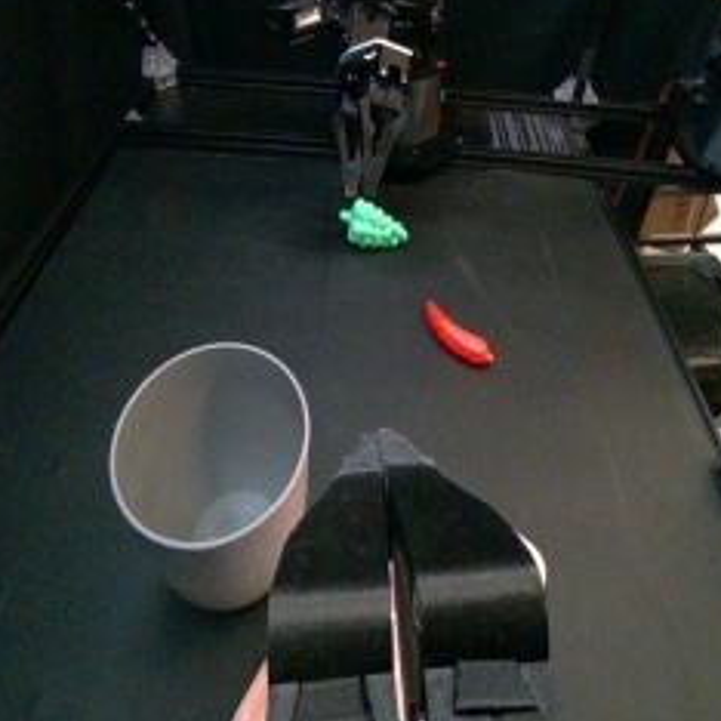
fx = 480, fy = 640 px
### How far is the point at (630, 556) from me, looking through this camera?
0.386 m

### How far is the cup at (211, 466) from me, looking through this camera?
0.380 m

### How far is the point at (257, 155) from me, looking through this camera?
0.716 m

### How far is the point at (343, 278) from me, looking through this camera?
0.572 m

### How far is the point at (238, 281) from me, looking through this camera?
0.566 m

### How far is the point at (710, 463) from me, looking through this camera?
0.434 m

